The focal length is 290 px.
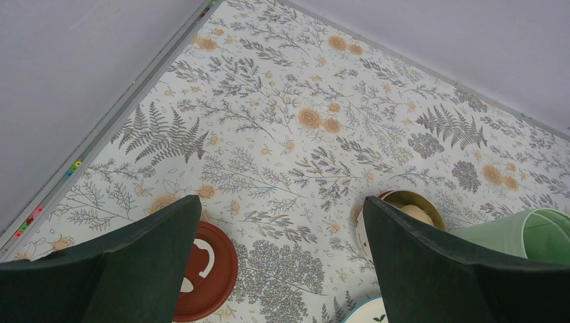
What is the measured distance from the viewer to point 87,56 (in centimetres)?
36.8

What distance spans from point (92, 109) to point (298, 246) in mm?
358

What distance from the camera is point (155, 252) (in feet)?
0.325

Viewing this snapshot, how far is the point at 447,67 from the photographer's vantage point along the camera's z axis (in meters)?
0.623

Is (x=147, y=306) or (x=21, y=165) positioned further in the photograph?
(x=21, y=165)

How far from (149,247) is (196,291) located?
0.272 m

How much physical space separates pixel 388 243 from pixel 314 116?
395mm

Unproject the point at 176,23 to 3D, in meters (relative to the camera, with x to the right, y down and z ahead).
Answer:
(-0.201, -0.258, 0.524)

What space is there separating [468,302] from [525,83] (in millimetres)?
725

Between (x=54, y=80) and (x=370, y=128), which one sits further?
(x=370, y=128)

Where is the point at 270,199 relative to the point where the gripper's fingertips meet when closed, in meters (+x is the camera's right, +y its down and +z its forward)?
(-0.021, 0.031, 0.264)

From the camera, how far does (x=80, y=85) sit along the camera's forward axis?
37.9cm

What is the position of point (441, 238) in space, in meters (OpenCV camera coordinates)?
(0.048, 0.023, 0.088)

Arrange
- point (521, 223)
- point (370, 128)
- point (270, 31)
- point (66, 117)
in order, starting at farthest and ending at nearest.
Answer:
1. point (270, 31)
2. point (370, 128)
3. point (66, 117)
4. point (521, 223)

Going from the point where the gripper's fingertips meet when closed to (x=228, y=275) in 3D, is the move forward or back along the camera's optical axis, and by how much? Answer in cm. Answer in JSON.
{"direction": "forward", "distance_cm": 20.0}

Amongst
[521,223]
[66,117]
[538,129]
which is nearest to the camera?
[521,223]

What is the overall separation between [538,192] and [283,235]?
50.5 cm

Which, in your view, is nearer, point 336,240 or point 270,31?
point 336,240

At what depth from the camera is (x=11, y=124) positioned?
312mm

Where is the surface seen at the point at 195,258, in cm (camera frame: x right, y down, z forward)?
(-10.8, 11.1, 34.4)

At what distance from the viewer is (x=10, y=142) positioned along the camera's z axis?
0.319 meters

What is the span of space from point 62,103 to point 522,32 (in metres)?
0.745

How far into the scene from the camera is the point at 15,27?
274mm

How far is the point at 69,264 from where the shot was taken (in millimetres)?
62

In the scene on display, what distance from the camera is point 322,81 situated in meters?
0.531

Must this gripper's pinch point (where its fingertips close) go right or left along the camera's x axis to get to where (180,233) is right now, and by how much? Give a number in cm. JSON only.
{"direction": "left", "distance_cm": 4.3}

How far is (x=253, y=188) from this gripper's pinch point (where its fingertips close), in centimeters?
26.9
